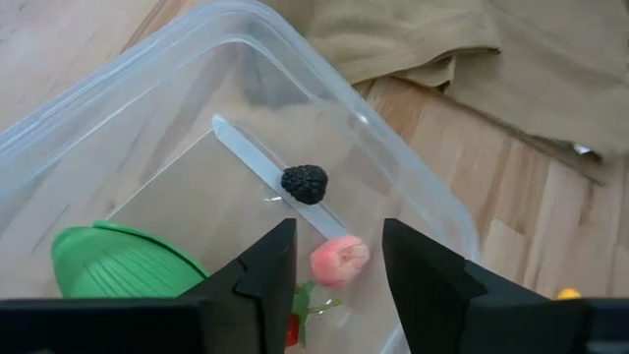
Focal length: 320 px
The real-world width of the dark berry is close to 1 inch.
Relative to the camera, the dark berry sits at a depth of 7 inches.
